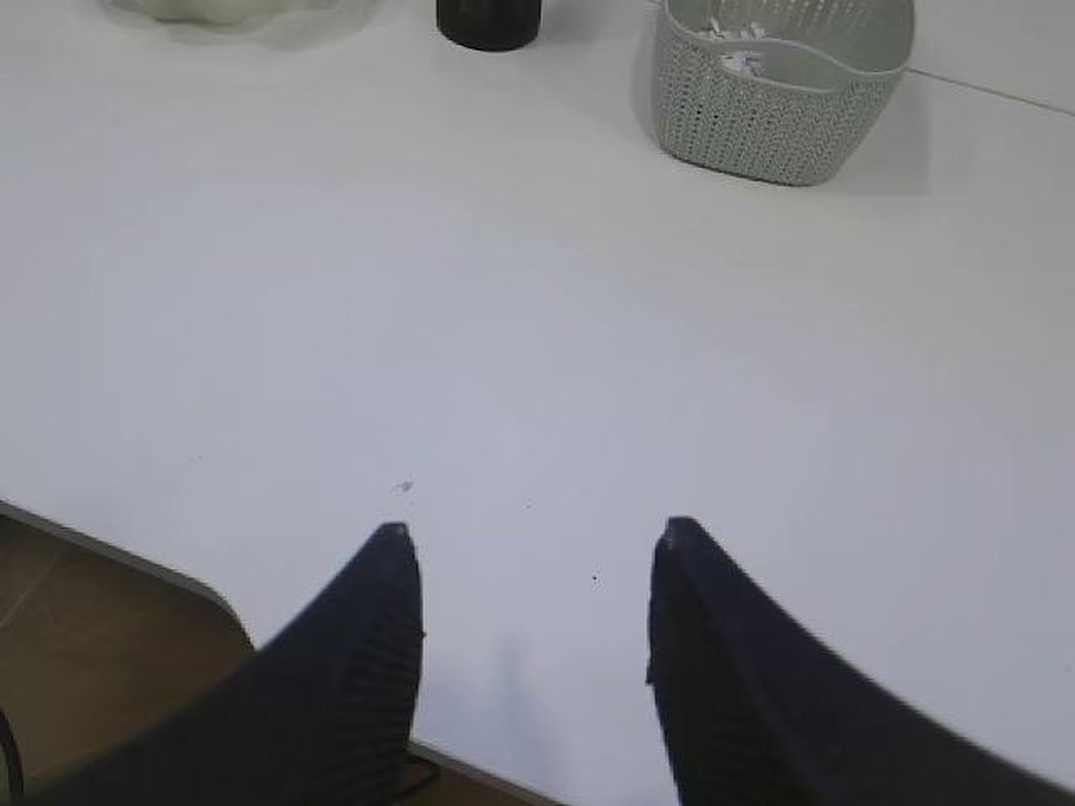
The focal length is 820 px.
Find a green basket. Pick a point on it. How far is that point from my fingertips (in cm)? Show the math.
Where the fingertips would meet: pixel (532, 543), depth ≈ 12.1 cm
Green basket: pixel (781, 86), depth ≈ 47.8 cm
Forward = object depth - fingertip depth = 47.8 - 12.1 = 35.7 cm
Right of the fingertips ≈ 14.0 cm
Down from the fingertips ≈ -18.9 cm
Straight-line distance = sqrt(forward^2 + right^2 + down^2) = sqrt(35.7^2 + 14.0^2 + (-18.9)^2) = 42.8 cm
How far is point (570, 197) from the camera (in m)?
0.517
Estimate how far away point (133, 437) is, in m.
0.380
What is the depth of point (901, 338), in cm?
46.5
